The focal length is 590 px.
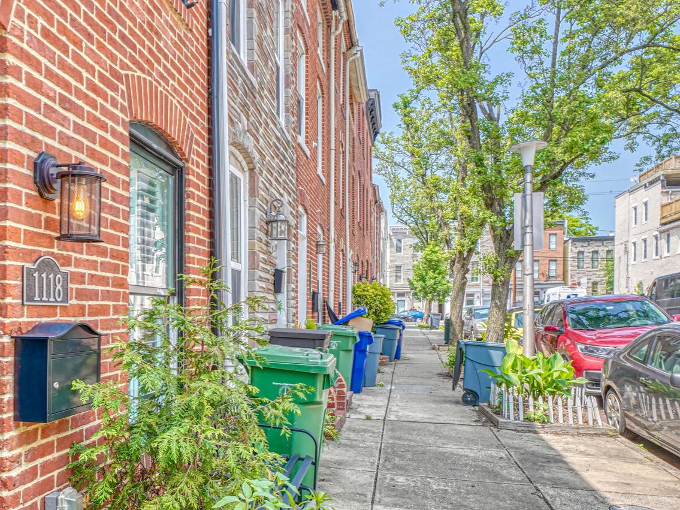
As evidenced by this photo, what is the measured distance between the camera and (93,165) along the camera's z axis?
8.93 feet

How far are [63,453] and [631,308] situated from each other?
10.3m

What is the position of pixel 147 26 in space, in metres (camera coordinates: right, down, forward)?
(-1.19, -1.40, 3.50)

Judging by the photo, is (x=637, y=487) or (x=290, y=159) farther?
(x=290, y=159)

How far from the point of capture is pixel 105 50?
115 inches

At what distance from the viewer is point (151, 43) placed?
3.56 meters

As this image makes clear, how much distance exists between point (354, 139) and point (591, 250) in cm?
4627

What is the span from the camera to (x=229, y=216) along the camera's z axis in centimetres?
539

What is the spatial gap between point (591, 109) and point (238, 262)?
9.57 meters

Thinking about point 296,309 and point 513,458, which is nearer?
point 513,458

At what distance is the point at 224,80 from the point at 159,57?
1174mm

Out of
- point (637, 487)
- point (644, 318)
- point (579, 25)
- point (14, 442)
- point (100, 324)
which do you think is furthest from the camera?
point (579, 25)

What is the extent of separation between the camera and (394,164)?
2645 centimetres

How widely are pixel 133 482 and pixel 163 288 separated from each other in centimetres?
183

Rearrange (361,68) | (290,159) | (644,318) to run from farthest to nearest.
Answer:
(361,68)
(644,318)
(290,159)

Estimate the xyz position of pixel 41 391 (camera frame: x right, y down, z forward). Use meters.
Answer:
(-1.14, 0.52, 2.07)

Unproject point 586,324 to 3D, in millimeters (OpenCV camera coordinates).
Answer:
(4004, 1181, 10582)

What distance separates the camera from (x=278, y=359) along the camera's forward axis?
14.3 ft

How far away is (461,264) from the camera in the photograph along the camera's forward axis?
20.8 metres

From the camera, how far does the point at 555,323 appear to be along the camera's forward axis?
36.2 feet

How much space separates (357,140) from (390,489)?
1650cm

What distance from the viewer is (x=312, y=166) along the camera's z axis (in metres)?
10.9

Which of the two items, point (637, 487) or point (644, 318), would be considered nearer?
point (637, 487)
